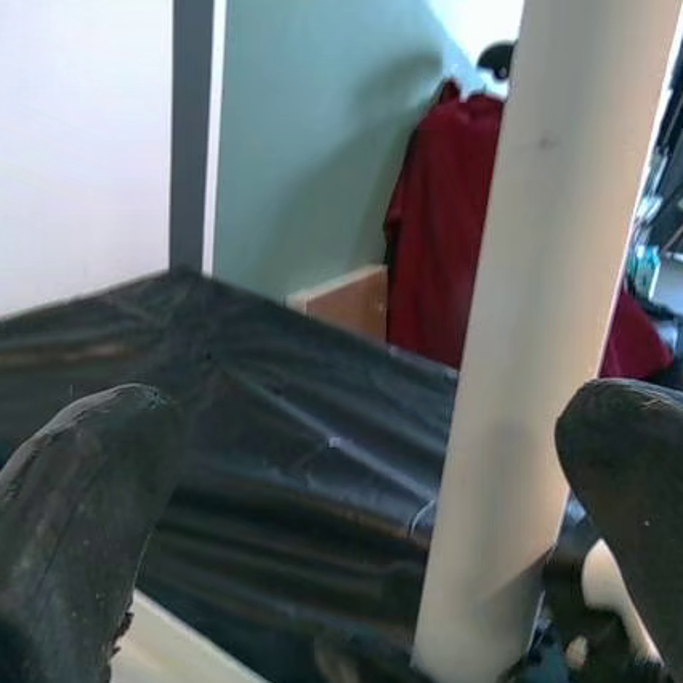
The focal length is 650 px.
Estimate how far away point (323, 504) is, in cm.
50.2
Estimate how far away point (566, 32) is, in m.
0.156
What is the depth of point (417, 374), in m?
0.727
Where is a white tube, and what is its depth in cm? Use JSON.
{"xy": [590, 68], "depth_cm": 15.7}
